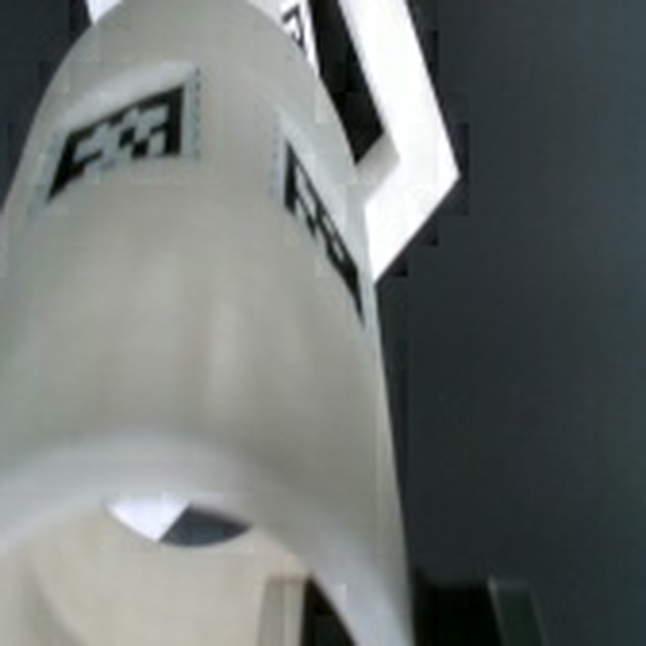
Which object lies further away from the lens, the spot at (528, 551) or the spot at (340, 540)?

The spot at (528, 551)

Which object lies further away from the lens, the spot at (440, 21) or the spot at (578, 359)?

The spot at (578, 359)

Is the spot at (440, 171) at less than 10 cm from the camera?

No

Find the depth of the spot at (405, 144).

About 25.4 cm

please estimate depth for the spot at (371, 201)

About 25.6 cm

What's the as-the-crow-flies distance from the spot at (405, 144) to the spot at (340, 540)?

About 19.2 cm

